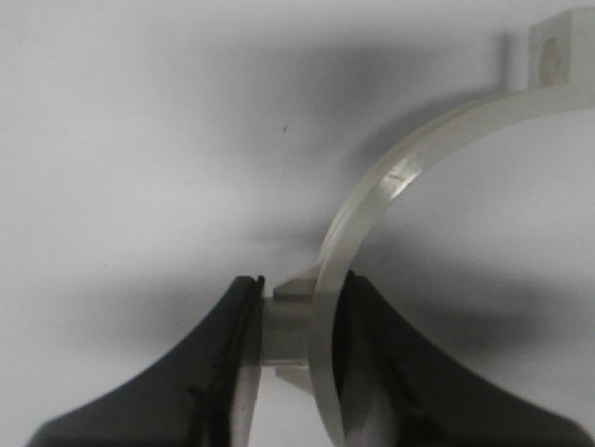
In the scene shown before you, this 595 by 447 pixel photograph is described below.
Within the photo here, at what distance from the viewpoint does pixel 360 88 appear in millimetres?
135

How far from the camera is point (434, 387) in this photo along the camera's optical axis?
70 millimetres

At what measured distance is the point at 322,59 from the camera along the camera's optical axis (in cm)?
13.3

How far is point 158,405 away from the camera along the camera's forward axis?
0.06 m

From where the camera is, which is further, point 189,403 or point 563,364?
point 563,364

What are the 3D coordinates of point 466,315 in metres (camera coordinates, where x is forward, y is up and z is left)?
(0.150, -0.037, -0.055)

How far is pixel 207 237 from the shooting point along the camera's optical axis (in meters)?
0.14

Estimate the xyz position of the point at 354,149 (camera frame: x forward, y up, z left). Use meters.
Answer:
(0.138, 0.016, -0.017)

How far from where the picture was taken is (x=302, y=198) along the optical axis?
0.461ft

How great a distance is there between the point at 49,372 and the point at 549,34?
0.582 ft

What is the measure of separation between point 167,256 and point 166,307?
0.02 metres

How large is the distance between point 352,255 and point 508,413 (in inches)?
2.13

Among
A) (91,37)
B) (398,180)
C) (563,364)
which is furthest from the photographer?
(563,364)

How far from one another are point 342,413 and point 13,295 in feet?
0.36

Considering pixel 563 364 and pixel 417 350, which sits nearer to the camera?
pixel 417 350

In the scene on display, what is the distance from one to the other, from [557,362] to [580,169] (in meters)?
0.07

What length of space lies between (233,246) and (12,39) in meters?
0.09

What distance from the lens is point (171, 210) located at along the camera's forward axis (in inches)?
5.56

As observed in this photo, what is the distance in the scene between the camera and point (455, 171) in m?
0.14

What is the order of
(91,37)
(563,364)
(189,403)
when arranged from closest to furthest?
(189,403)
(91,37)
(563,364)

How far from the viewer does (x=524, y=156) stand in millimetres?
139

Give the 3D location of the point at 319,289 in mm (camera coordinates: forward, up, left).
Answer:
(114, -22, -5)

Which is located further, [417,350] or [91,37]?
[91,37]
